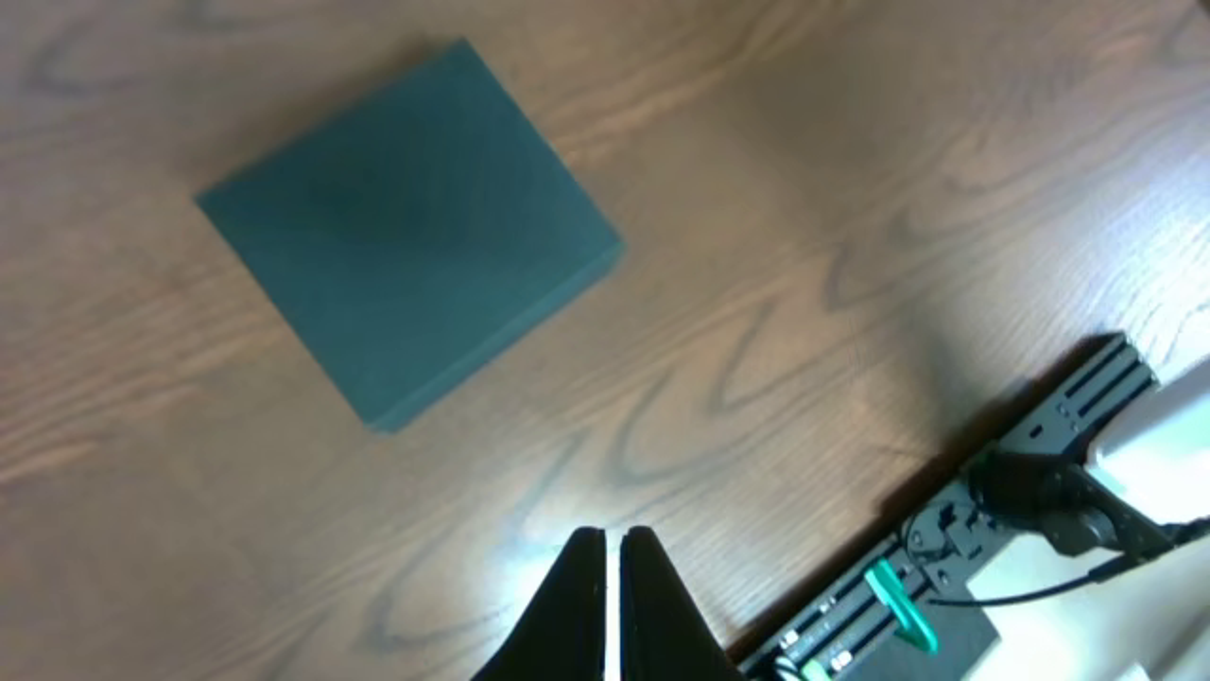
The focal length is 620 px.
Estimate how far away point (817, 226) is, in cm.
53.6
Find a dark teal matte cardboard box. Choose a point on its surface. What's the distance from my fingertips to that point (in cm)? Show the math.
Where the fingertips would meet: pixel (602, 559), depth ~ 9.5 cm
Dark teal matte cardboard box: pixel (418, 233), depth ~ 39.1 cm
Forward = object depth - fingertip depth = 39.1 - 9.5 = 29.6 cm
Right of the fingertips ~ -12.0 cm
Down from the fingertips ~ -10.3 cm
Total distance = sqrt(forward**2 + right**2 + down**2) = sqrt(29.6**2 + (-12.0)**2 + (-10.3)**2) = 33.6 cm
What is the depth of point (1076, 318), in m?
0.571
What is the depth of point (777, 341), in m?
0.514
